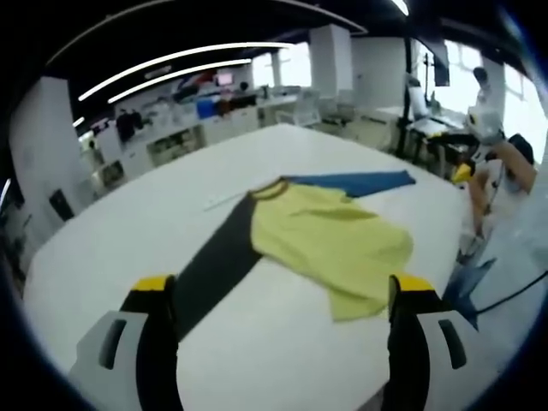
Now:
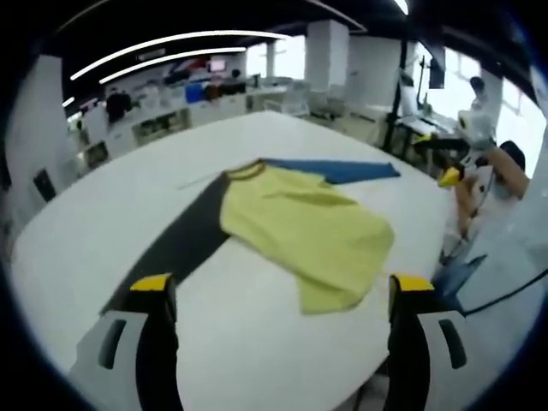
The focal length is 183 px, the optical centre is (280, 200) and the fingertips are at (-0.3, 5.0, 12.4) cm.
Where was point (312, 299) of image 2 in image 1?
[342, 309]
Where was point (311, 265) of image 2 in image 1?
[339, 278]
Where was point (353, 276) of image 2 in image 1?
[377, 285]
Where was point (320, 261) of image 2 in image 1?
[347, 274]
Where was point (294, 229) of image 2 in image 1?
[322, 246]
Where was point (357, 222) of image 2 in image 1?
[378, 234]
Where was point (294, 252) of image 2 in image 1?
[323, 267]
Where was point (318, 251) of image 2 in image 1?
[345, 264]
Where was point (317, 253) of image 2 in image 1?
[344, 266]
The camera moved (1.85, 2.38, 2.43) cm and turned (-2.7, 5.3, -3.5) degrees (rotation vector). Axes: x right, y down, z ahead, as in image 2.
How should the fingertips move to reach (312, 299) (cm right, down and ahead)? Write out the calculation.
In image 1: (342, 309)
Lens distortion: too large to triangulate
Estimated depth ≈ 23.1 cm
Right of the camera ≈ 4.5 cm
Down from the camera ≈ 14.2 cm
Offset = (right, down, depth) - fingertips = (4.5, 14.2, 23.1) - (-0.3, 5.0, 12.4) = (4.8, 9.2, 10.7) cm
Would closing now pinch that exact spot? no
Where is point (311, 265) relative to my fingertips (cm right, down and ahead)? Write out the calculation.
In image 1: (339, 278)
Lens distortion: small
With the camera's turn undone = (339, 278) rotated by (2.7, -5.3, 3.5) degrees = (316, 269)
Shift in x = 316 - 311 = 5 px, too small to triangulate
Estimated depth ≈ 27.0 cm
Right of the camera ≈ 4.7 cm
Down from the camera ≈ 10.2 cm
Offset = (right, down, depth) - fingertips = (4.7, 10.2, 27.0) - (-0.3, 5.0, 12.4) = (5.0, 5.2, 14.6) cm
Would closing now pinch that exact spot? no
